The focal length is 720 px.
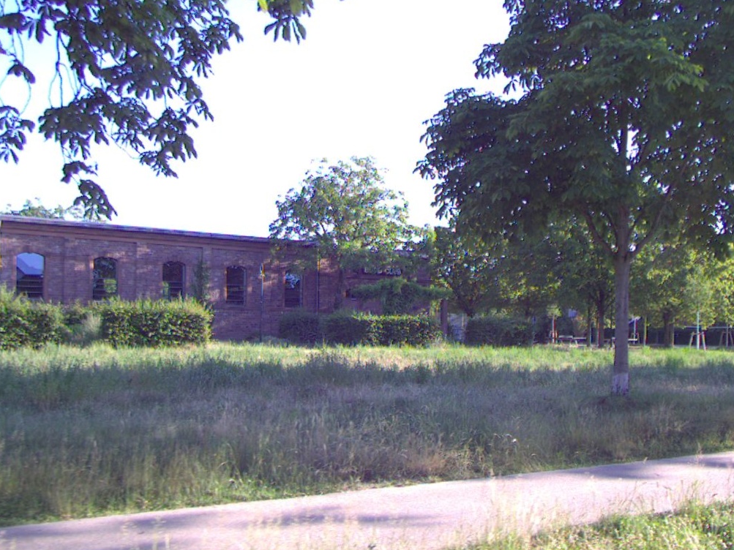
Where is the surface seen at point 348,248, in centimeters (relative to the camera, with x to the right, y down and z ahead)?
(-119, -157, 4544)

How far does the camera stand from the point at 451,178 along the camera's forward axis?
11269 millimetres

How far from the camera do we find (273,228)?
48.0 meters

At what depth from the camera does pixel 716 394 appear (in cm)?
1179

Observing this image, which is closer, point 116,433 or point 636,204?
point 116,433

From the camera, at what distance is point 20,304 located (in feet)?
92.4

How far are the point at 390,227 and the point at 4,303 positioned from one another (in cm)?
2516

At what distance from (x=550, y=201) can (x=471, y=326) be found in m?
26.6

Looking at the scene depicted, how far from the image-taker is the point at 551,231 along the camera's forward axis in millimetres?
46673

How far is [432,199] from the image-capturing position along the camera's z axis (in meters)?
11.3

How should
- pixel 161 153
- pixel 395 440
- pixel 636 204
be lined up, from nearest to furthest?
pixel 395 440 < pixel 161 153 < pixel 636 204

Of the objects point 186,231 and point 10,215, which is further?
point 186,231

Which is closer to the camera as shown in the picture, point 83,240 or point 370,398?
point 370,398

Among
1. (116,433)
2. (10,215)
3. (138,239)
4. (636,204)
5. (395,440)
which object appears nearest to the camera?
(116,433)

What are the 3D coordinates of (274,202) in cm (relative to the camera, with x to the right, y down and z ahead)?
(-606, -446, 4752)

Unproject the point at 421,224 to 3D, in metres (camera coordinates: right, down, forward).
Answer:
(3.65, -3.26, 49.49)

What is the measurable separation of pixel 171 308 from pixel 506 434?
2568 cm

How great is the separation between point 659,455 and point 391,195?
1765 inches

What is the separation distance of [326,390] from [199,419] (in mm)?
2879

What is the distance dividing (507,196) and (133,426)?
709 centimetres

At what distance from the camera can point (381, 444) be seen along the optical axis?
6.85 meters

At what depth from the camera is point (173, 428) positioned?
6.56 metres

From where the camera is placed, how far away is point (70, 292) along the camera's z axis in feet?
127
